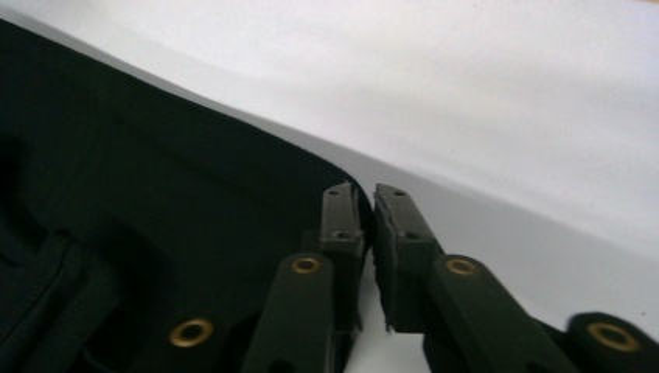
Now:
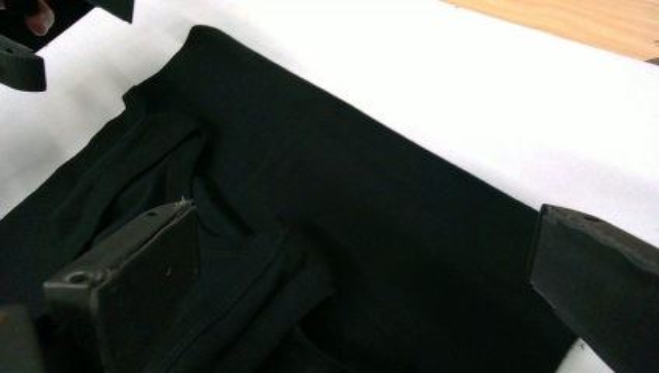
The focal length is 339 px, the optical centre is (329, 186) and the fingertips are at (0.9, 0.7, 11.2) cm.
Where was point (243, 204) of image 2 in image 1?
[52, 220]
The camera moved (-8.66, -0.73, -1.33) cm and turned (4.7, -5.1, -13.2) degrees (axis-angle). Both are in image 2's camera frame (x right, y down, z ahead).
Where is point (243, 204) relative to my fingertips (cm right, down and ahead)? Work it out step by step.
In image 1: (52, 220)
Lens distortion: small
Corrected for the turn = (52, 220) rotated by (-4.7, 5.1, 13.2) degrees = (94, 188)
Shift in x = 94 - 243 = -149 px
Pixels from centre = 94 - 329 = -235 px
Depth = (focal length * move right - pixels from centre * move ahead) / shift = (339 * (-8.66) - (-235) * (-1.33)) / (-149) = (-2935.74 - 312.55) / (-149) = -3248.29 / (-149) = 21.8 cm
Right of the camera = (x - centre x) * depth / focal length = (243 - 329) * 21.8 / 339 = -5.5 cm
Down from the camera = (y - centre y) * depth / focal length = (204 - 186) * 21.8 / 339 = 1.2 cm
Offset = (right, down, depth) - fingertips = (-5.5, 1.2, 21.8) - (0.9, 0.7, 11.2) = (-6.4, 0.5, 10.6) cm
Between the fingers? no
